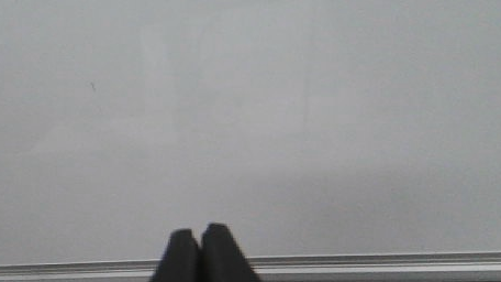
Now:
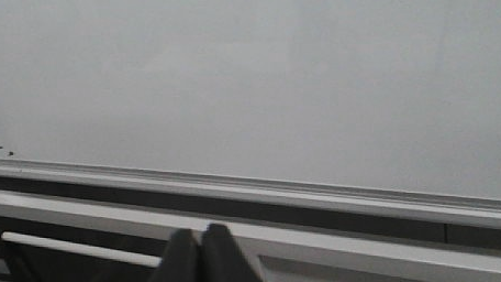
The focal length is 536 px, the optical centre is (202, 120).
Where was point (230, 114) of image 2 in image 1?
[112, 195]
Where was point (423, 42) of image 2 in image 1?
[281, 113]
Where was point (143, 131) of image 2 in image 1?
[24, 222]
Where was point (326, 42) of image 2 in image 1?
[196, 118]
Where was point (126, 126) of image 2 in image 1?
[5, 218]
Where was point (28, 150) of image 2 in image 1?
out of view
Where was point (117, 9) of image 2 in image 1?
out of view
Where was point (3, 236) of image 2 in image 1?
out of view
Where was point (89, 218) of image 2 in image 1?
out of view
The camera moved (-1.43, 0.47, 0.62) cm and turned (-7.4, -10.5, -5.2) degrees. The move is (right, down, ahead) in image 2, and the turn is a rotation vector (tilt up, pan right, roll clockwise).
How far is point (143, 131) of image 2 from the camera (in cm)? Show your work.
Match in image 1: (24, 222)
Lens distortion: small
Without the rotation = (24, 222) rotated by (7.4, 10.5, 5.2) degrees = (125, 137)
Disparity in x = 125 - 143 = -18 px
Pixels from centre = 125 - 202 = -77 px
Depth = (focal length * move right - pixels from centre * move ahead) / disparity = (536 * (-1.43) - (-77) * 0.62) / (-18) = (-766.48 - (-47.74)) / (-18) = -718.74 / (-18) = 39.9 cm
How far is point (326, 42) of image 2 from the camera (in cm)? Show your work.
Match in image 1: (196, 118)
Lens distortion: small
Without the rotation = (196, 118) rotated by (7.4, 10.5, 5.2) degrees = (299, 52)
Disparity in x = 299 - 326 = -27 px
Pixels from centre = 299 - 202 = 97 px
Depth = (focal length * move right - pixels from centre * move ahead) / disparity = (536 * (-1.43) - 97 * 0.62) / (-27) = (-766.48 - 60.14) / (-27) = -826.62 / (-27) = 30.6 cm
